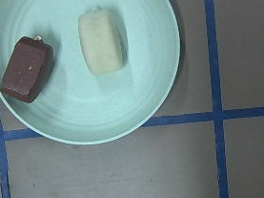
- length estimate for the cream bun at x=102, y=43: 6.7 centimetres.
- the brown bun at x=27, y=69 longest dimension: 6.3 centimetres.
- camera-to-brown bun at x=27, y=69 distance: 43.5 centimetres.
- the brown bun at x=27, y=69 breadth: 4.1 centimetres.
